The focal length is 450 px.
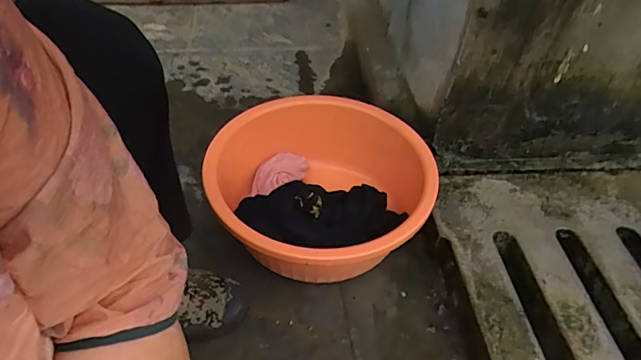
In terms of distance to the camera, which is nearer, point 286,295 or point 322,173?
point 286,295

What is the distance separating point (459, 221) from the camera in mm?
708

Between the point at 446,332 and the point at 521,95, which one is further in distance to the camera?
the point at 521,95

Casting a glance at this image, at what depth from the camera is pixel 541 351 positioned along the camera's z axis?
556 millimetres

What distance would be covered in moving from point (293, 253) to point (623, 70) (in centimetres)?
57.5

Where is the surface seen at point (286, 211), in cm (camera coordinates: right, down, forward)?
(-4.7, 4.4, 62.0)

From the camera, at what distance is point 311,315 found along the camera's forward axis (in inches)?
25.55

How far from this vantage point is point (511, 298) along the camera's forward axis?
61.2cm

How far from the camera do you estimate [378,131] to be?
31.01 inches

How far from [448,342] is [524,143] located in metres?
0.381

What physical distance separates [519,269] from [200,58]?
91.8 centimetres

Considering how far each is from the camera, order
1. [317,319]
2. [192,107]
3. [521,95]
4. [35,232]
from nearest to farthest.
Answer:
[35,232], [317,319], [521,95], [192,107]

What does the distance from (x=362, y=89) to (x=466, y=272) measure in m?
0.562

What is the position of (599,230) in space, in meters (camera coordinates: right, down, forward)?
(0.440, 0.080, 0.705)

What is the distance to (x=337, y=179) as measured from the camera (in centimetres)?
85.4

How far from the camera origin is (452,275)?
2.160 ft

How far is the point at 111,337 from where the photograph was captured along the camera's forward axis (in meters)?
0.293

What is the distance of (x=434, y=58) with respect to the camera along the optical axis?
2.446 feet

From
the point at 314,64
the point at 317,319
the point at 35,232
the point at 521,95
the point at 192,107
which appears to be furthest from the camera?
the point at 314,64

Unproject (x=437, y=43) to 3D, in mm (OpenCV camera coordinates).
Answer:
(192, -225, 736)

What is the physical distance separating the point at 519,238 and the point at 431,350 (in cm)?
22.0

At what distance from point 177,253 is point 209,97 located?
0.772 metres

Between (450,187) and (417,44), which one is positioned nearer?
(450,187)
